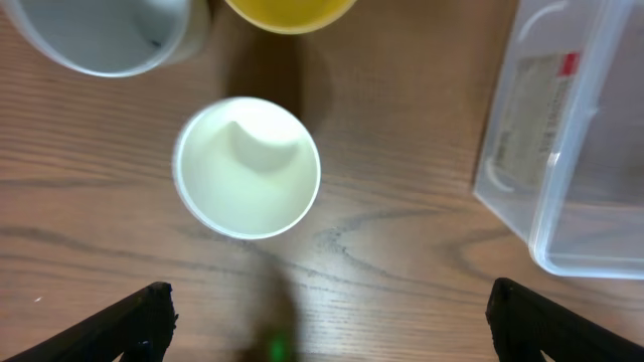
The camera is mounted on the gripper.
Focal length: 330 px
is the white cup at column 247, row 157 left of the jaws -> yep
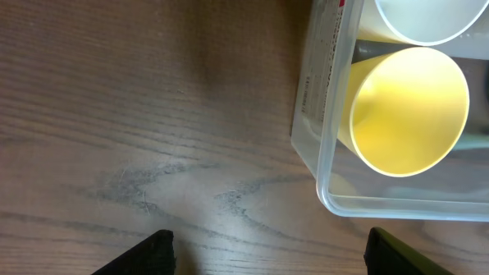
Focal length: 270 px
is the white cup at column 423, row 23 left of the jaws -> nope
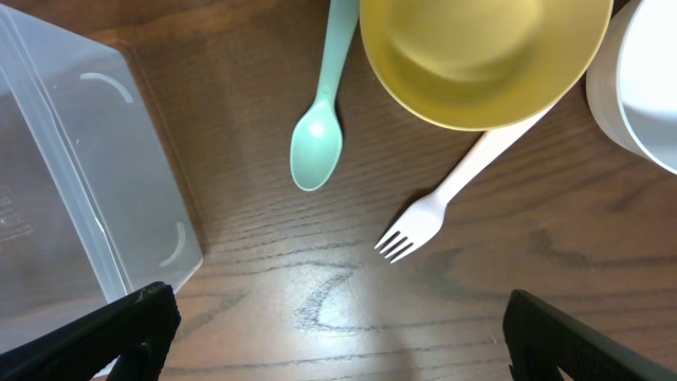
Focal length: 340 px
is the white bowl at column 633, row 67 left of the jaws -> nope
